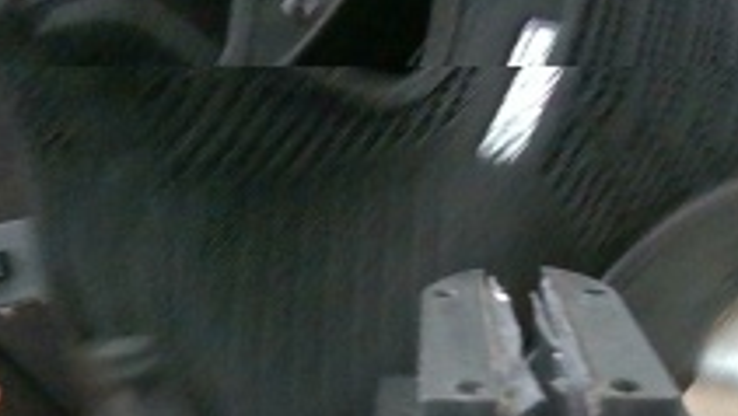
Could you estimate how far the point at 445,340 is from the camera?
89 millimeters
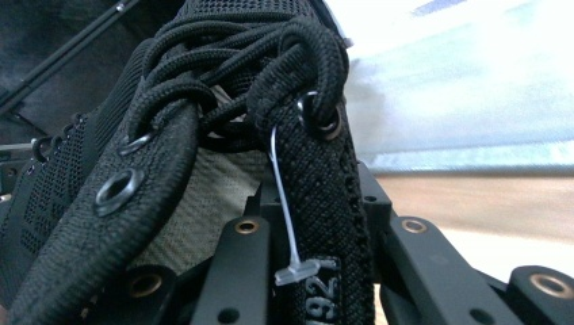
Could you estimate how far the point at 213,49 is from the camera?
89 millimeters
